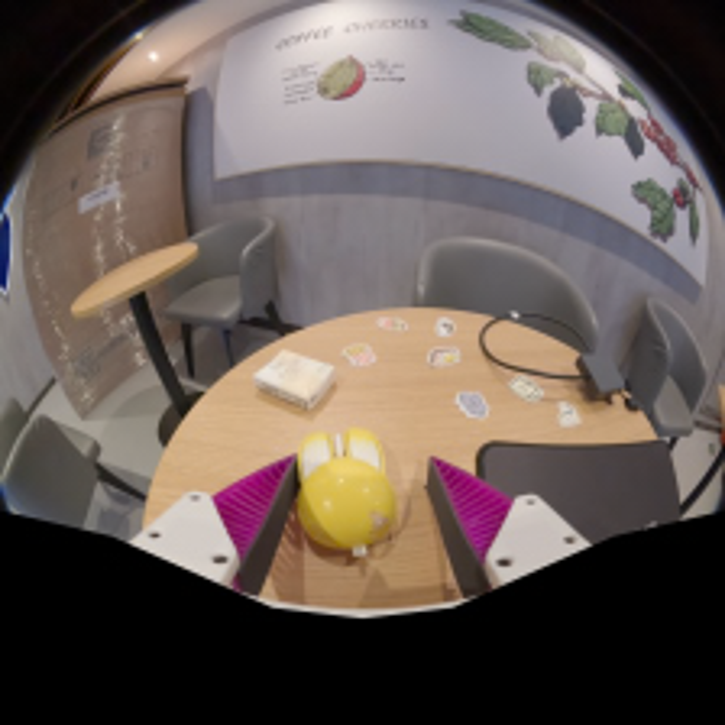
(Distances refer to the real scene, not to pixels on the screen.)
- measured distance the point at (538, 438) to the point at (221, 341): 73.4 inches
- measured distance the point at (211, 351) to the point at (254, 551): 71.6 inches
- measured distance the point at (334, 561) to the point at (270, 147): 61.2 inches
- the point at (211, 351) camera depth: 64.3 inches
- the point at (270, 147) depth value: 41.0 inches
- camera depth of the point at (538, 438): 8.5 inches
